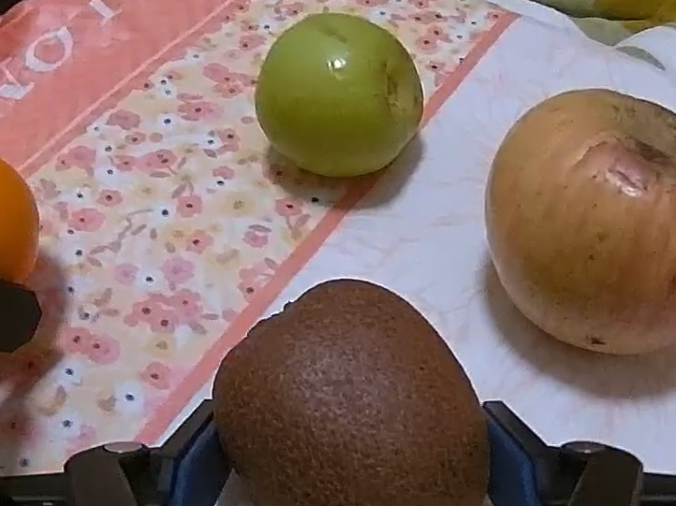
**Question:** Is the width of the green apple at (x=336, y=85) shorter than 30 millimetres?
A: No B: Yes
**Answer:** A: No

**Question:** Which vertical direction in the frame gets the kiwi over to the green apple?
A: down B: up
**Answer:** B: up

**Question:** Does sliding the kiwi across to the green apple bring it closer to the camera or take it farther from the camera?
A: closer B: farther
**Answer:** B: farther

